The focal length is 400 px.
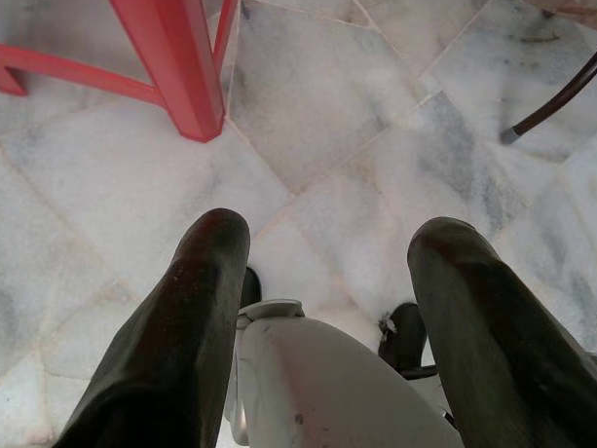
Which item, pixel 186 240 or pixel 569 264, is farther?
pixel 569 264

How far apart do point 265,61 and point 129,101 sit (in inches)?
8.96

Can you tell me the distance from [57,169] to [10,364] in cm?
29.1

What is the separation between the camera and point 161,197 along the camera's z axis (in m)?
0.619

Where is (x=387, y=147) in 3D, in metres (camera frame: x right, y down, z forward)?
(0.152, -0.131, 0.682)

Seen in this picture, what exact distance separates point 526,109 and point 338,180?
390 millimetres

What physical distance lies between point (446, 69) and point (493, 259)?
0.730m

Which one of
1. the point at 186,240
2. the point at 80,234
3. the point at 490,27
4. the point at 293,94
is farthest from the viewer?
the point at 490,27

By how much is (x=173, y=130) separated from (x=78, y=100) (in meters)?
0.149

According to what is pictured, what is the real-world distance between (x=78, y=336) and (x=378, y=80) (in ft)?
2.078

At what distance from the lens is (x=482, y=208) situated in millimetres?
701

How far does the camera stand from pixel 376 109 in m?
0.684

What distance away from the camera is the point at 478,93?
0.717 metres

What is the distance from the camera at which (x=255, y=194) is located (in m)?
0.641

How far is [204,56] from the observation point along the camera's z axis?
0.457 m

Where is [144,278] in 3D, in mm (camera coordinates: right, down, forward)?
(-236, 83, 609)

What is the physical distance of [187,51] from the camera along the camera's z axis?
416 millimetres

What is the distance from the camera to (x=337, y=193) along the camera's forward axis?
2.172ft

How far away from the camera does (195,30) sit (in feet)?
1.336

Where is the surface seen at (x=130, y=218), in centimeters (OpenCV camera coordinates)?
(-25.8, -0.8, 61.1)

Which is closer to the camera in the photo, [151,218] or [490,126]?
[151,218]

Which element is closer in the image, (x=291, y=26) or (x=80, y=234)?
(x=80, y=234)

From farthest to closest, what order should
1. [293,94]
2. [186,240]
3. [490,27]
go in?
1. [490,27]
2. [293,94]
3. [186,240]
